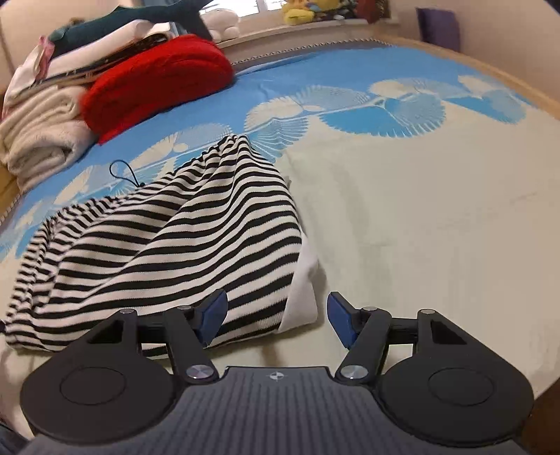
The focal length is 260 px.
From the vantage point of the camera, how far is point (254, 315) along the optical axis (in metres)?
0.180

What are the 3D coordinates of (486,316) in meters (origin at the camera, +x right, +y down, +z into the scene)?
(0.175, 0.070, 0.161)

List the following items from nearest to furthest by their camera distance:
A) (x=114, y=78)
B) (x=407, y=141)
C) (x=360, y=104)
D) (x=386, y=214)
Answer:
(x=386, y=214)
(x=407, y=141)
(x=360, y=104)
(x=114, y=78)

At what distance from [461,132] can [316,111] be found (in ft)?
0.937

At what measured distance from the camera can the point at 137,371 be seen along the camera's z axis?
51 mm

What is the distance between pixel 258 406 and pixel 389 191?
0.940ft

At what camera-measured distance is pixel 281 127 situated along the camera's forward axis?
46.3 centimetres

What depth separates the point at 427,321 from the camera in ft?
0.257

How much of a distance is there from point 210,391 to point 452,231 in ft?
0.870

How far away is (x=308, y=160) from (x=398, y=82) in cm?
42.3

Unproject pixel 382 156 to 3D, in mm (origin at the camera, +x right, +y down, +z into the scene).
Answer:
(143, -106, 335)

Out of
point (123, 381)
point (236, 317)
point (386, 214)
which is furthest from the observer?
point (386, 214)

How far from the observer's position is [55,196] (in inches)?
23.89

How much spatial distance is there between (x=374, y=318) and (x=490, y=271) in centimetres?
19.1

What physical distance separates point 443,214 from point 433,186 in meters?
0.047

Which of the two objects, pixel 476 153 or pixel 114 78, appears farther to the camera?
pixel 114 78

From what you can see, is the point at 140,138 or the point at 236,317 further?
the point at 140,138

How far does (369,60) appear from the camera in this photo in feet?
2.431

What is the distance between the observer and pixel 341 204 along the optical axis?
0.949 feet

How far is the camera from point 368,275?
0.725 feet

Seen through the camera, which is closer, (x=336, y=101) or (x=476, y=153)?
(x=476, y=153)

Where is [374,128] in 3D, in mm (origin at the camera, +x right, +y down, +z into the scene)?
(160, -175, 395)

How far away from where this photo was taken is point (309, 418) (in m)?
0.042
